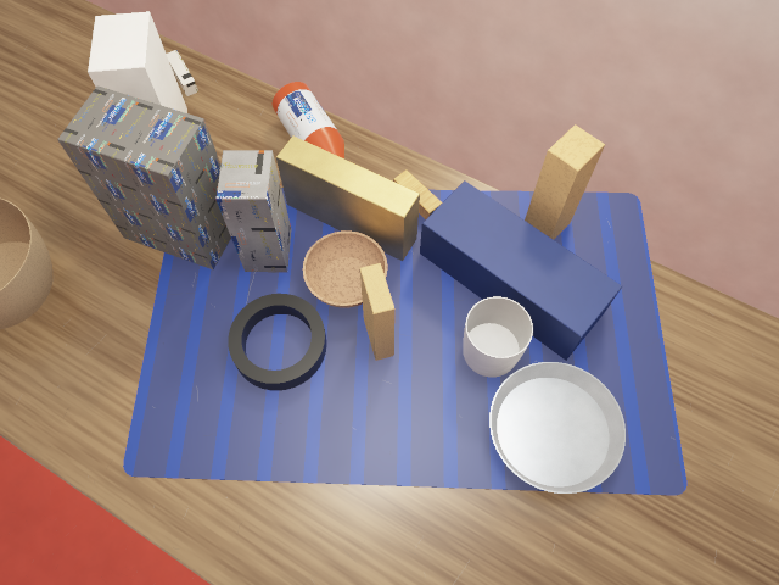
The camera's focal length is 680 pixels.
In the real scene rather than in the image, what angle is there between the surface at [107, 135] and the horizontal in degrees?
0
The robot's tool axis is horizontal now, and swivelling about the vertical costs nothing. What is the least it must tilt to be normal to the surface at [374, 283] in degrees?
90
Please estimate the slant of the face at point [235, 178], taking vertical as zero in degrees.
90
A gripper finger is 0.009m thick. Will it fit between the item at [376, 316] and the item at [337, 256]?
no
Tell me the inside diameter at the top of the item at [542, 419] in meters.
0.132
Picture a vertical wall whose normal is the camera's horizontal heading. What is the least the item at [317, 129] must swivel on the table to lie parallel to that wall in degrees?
61
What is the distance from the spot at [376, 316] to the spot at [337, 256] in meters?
0.174
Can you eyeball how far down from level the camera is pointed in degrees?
64
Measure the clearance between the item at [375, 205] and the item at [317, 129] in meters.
0.007
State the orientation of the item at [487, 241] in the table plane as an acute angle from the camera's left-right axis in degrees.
41
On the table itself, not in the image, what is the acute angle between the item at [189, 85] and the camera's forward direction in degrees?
30
